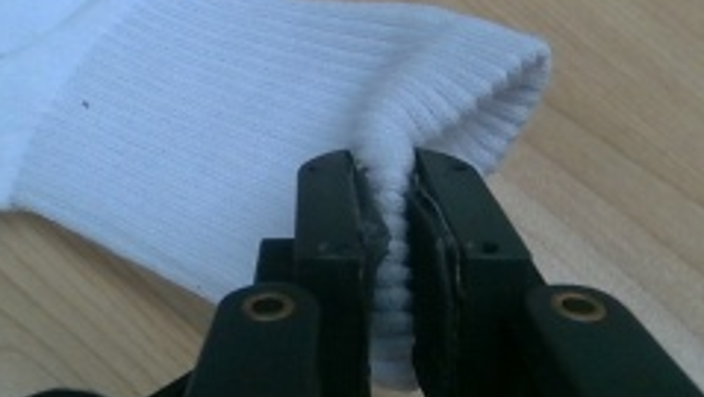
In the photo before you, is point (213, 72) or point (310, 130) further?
point (213, 72)

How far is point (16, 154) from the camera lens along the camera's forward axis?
148 mm

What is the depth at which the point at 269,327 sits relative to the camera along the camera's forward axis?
68mm

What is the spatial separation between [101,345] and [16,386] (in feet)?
0.065

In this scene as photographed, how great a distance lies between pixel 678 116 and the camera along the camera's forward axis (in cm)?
15.4

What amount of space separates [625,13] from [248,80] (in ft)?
0.321

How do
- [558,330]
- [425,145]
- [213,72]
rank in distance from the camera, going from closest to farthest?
1. [558,330]
2. [425,145]
3. [213,72]

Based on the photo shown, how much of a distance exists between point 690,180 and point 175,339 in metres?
0.120

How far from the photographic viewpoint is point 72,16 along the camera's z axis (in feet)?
0.552

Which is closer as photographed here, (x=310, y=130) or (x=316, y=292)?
(x=316, y=292)

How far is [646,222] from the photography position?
14.5 cm

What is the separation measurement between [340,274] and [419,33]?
81 mm

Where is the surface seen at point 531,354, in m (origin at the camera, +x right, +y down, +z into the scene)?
(0.019, 0.016, 0.069)

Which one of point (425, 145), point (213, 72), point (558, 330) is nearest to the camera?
point (558, 330)

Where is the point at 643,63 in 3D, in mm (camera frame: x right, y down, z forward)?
(72, -34, 159)

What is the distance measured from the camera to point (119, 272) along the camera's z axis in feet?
0.462

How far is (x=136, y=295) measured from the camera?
0.462 ft

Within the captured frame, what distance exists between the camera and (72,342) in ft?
0.458

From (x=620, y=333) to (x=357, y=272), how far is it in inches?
1.14

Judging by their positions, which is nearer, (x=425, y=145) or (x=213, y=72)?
(x=425, y=145)

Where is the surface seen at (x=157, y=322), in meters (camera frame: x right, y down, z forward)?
(-0.042, 0.027, 0.138)

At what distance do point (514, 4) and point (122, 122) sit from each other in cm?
10.4

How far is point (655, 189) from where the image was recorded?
147 millimetres
